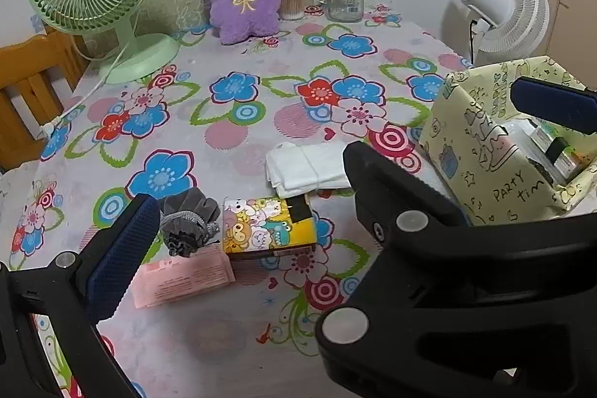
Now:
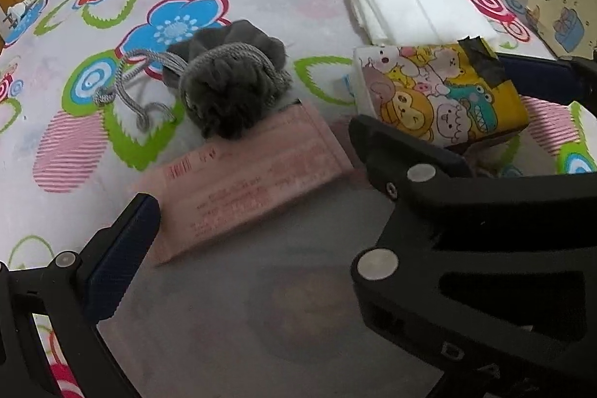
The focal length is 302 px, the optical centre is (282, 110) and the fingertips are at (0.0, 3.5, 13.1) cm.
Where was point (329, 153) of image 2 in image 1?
[224, 271]
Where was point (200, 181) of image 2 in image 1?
[162, 274]
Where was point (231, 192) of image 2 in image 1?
[175, 281]
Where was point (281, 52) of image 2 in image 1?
[213, 209]
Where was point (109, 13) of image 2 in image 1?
[118, 154]
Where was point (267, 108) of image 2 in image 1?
[201, 243]
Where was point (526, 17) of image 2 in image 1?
[423, 148]
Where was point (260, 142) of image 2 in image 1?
[193, 260]
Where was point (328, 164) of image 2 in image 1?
[221, 276]
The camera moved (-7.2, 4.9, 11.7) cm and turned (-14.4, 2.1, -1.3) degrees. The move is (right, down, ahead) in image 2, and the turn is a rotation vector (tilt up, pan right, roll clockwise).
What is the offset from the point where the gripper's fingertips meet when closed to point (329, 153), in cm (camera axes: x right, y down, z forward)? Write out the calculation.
Same point in image 1: (224, 271)
Lens distortion: too large to triangulate
Depth by eye ≈ 12.2 cm
Right of the camera = (x − centre x) × depth ÷ focal length = (329 − 282) × 12.2 ÷ 302 = 1.9 cm
Down from the camera = (y − centre y) × depth ÷ focal length = (153 − 110) × 12.2 ÷ 302 = 1.7 cm
From the fingertips = (right, down, depth) − fingertips = (1.9, 1.7, 12.2) − (0.0, 3.5, 13.1) = (1.9, -1.8, -0.9) cm
Would closing now pinch that exact spot? no
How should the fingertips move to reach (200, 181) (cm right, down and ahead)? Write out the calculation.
Same point in image 1: (162, 274)
Lens distortion: too large to triangulate
Depth by eye ≈ 11.6 cm
Right of the camera ≈ -3.3 cm
Down from the camera ≈ 2.8 cm
From the fingertips = (right, down, depth) − fingertips = (-3.3, 2.8, 11.6) − (0.0, 3.5, 13.1) = (-3.3, -0.7, -1.5) cm
Would closing now pinch that exact spot? maybe
